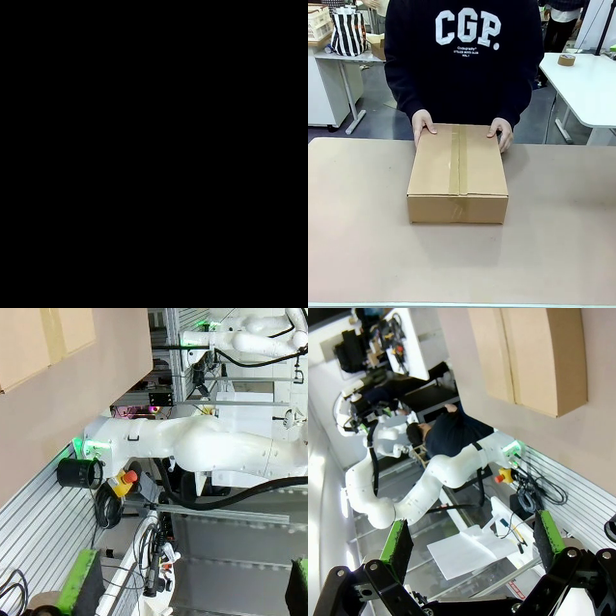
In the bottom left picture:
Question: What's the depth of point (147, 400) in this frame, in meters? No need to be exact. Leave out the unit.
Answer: 2.3

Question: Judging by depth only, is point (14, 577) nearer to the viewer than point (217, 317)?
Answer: yes

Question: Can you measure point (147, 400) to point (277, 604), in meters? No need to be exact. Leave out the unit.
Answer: 2.1

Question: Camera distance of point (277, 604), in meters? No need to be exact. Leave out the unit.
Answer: 2.8

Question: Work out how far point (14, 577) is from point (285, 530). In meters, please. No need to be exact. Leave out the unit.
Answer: 3.2

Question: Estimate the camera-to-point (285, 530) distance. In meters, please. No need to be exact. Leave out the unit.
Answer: 3.4

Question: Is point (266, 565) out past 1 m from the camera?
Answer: yes

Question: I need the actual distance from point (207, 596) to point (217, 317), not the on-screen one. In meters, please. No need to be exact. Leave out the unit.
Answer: 2.4

